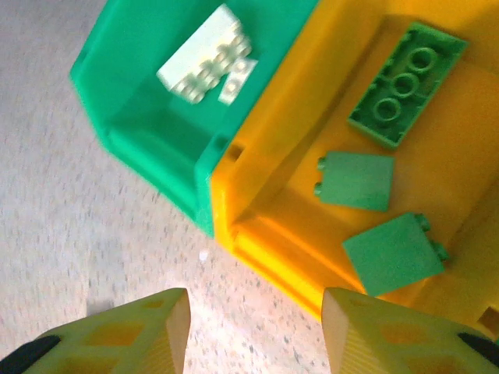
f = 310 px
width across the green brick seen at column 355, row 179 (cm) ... 3.8
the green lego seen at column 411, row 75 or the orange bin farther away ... orange bin
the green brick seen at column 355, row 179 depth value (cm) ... 17.5
